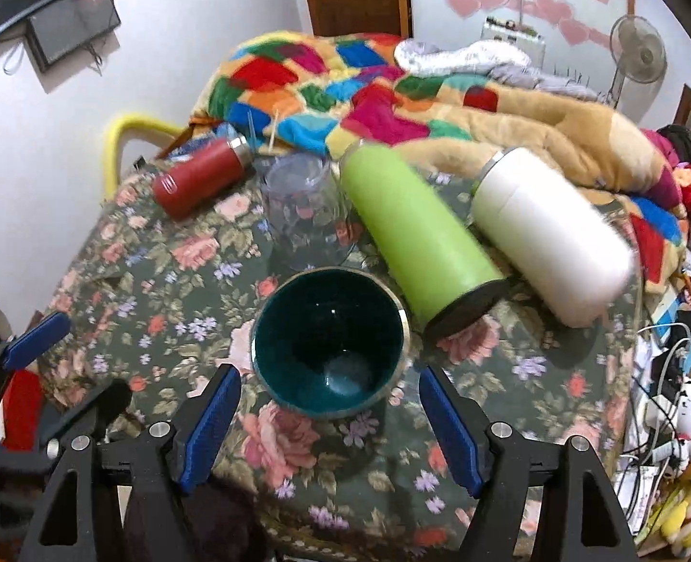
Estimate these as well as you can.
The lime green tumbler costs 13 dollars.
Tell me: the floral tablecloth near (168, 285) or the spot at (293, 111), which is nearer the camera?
the floral tablecloth near (168, 285)

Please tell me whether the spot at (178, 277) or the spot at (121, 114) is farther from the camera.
the spot at (121, 114)

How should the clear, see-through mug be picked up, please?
Gently, without squeezing hard

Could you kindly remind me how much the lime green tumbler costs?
13 dollars

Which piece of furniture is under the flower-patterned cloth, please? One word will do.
Table

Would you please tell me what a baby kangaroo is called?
A joey

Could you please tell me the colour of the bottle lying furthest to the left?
Red

